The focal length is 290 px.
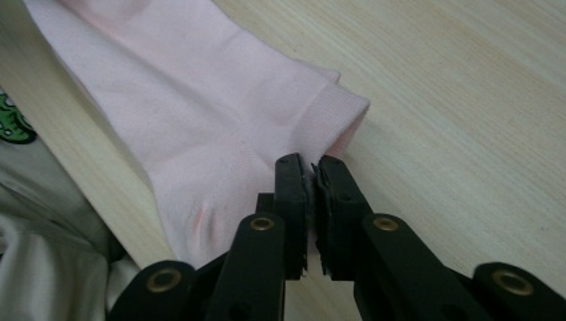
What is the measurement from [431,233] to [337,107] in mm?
71

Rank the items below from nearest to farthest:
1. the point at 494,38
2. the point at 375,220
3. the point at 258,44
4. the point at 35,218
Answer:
1. the point at 375,220
2. the point at 258,44
3. the point at 494,38
4. the point at 35,218

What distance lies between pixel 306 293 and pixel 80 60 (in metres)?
0.135

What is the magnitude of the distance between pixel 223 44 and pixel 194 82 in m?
0.021

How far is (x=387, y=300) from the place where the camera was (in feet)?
0.187

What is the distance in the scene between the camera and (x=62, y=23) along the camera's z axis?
13.1 centimetres

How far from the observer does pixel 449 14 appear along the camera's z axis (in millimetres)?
145

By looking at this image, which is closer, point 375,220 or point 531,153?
point 375,220

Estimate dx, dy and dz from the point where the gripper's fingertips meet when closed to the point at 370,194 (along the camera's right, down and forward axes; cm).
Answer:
(3.0, 0.9, 1.5)

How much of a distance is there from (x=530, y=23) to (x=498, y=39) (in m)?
0.018

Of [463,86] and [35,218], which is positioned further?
[35,218]

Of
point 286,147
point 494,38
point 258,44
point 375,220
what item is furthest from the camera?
point 494,38

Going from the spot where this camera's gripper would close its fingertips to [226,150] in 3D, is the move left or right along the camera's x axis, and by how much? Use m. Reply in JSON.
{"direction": "left", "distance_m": 0.028}

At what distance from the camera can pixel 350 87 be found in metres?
0.140

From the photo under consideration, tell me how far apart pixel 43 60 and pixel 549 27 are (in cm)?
26.1

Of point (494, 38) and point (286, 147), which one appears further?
point (494, 38)

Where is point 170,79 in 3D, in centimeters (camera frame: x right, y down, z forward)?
(-4.7, -3.4, 12.1)

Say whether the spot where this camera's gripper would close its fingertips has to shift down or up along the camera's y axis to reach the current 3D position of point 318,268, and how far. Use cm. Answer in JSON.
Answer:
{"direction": "down", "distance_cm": 3.9}

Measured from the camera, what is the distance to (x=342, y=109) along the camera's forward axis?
0.096 meters

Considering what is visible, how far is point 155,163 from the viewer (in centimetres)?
10.6

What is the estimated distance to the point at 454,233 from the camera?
12.1 cm

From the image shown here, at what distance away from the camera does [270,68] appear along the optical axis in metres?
0.110

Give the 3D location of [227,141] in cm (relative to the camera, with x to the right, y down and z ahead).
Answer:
(-2.0, -0.7, 10.3)

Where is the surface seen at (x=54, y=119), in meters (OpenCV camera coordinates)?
(-0.118, -0.021, 0.149)

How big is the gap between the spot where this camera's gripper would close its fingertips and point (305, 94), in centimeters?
3.2

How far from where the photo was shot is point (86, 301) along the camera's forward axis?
19.4 cm

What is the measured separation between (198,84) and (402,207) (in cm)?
10.2
